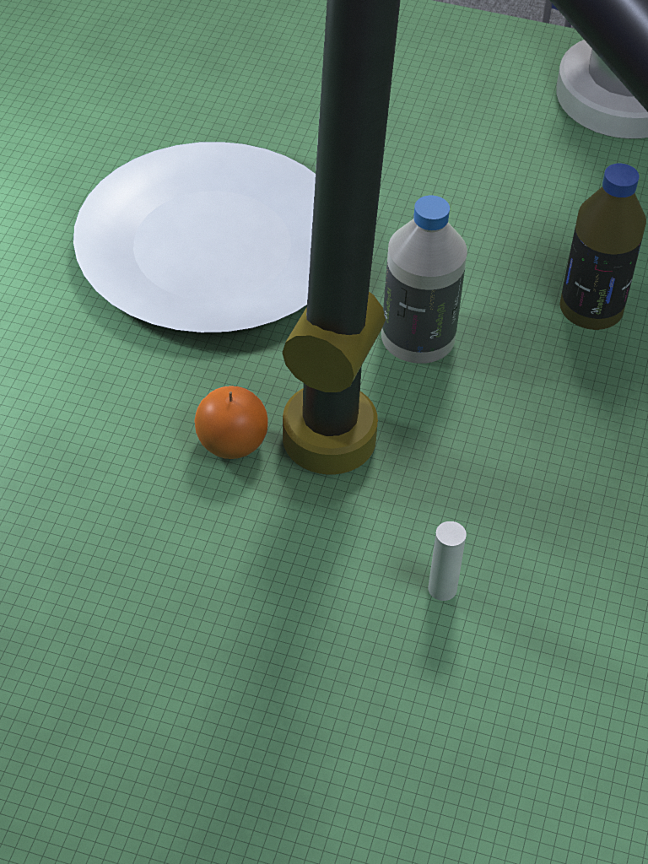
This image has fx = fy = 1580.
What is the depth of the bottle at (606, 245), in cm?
141.2
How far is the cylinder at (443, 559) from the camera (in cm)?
125.3
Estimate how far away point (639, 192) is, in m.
1.606
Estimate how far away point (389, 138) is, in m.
1.649
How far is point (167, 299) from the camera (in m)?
1.481
